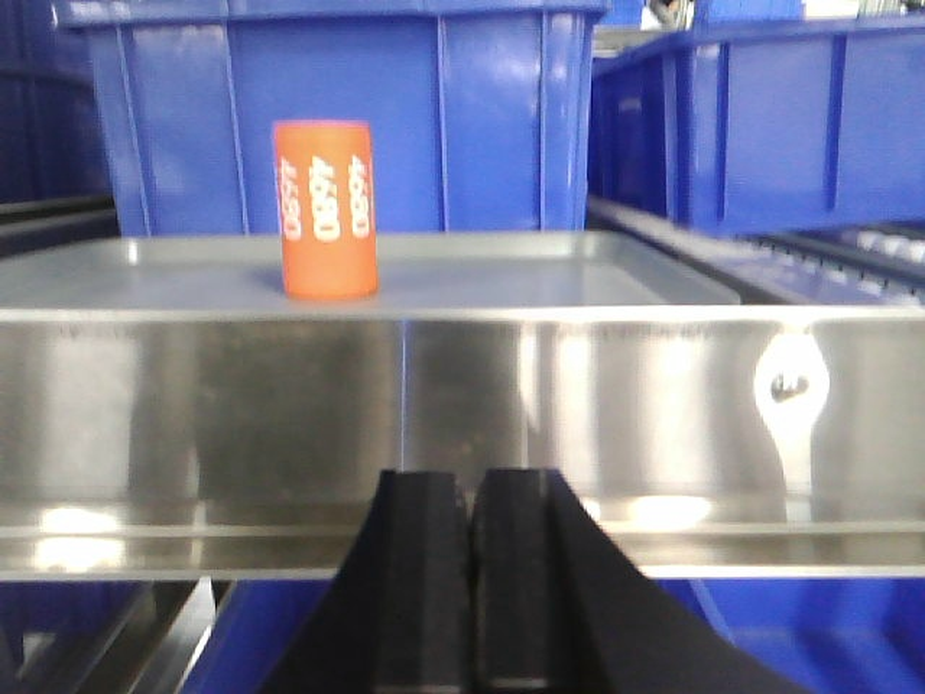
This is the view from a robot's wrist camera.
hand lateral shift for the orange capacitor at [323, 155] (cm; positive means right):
-6
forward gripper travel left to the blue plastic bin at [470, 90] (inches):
16
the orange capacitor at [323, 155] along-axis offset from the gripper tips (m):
0.23
